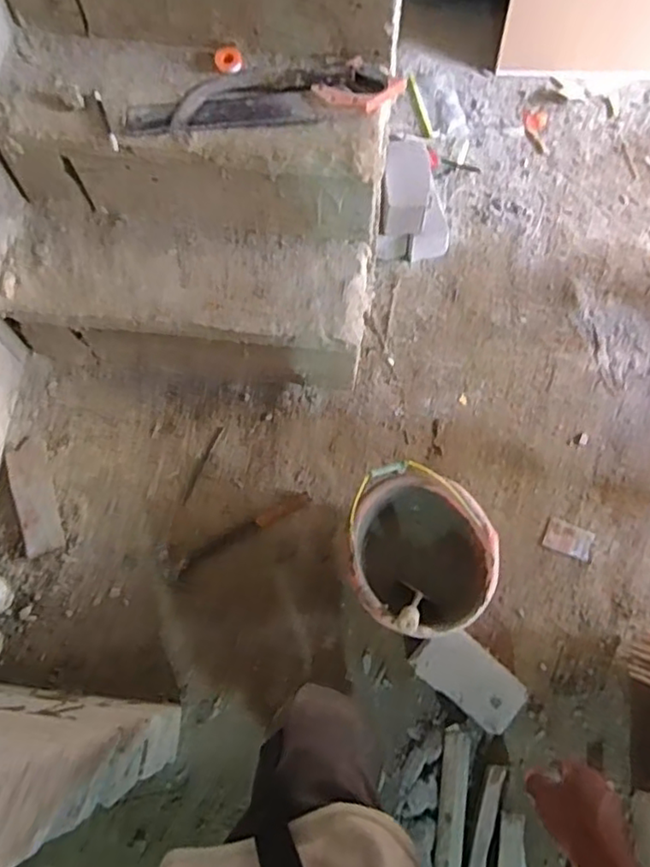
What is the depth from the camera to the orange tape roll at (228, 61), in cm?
121.5
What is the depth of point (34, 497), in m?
1.356
